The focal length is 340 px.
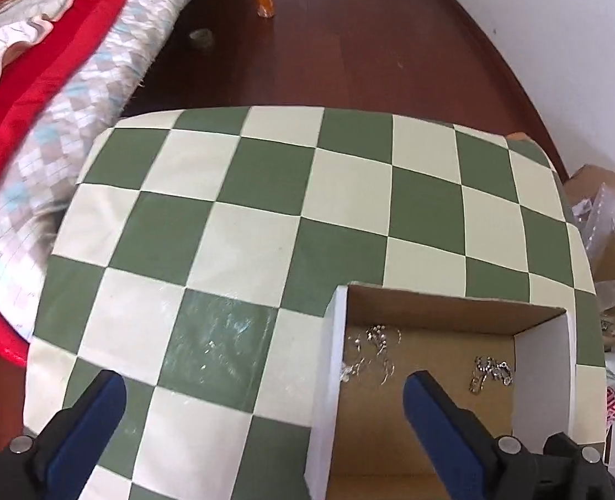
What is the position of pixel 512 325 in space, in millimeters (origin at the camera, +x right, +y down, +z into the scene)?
(159, 53, 222)

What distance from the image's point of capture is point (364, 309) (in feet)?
0.69

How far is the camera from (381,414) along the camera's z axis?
0.704ft

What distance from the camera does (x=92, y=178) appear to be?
28.2 centimetres

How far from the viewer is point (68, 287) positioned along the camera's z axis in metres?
0.23

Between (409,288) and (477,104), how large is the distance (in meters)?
1.12

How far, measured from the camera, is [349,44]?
1.13 metres

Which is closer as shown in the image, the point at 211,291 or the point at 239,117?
the point at 211,291

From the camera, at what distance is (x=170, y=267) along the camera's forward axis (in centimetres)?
25.0

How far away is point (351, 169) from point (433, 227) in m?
0.09

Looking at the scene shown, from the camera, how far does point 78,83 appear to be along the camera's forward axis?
0.33 metres

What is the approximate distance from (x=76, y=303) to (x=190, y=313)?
10.3 centimetres

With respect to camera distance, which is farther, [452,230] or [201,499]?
[452,230]

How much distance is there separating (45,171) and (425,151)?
402mm

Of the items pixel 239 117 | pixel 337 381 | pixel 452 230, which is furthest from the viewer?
pixel 239 117

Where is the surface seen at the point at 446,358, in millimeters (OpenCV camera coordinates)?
(109, 80, 235)

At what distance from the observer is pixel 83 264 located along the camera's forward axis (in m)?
0.24

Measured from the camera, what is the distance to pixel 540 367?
202 millimetres

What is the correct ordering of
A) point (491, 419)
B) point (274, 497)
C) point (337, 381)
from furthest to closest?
point (491, 419), point (274, 497), point (337, 381)

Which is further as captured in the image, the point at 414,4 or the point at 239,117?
the point at 414,4

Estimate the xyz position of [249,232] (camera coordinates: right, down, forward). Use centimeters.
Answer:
(-4.6, -1.4, 26.7)

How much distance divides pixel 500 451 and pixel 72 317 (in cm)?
28.9

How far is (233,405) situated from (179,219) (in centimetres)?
15.6
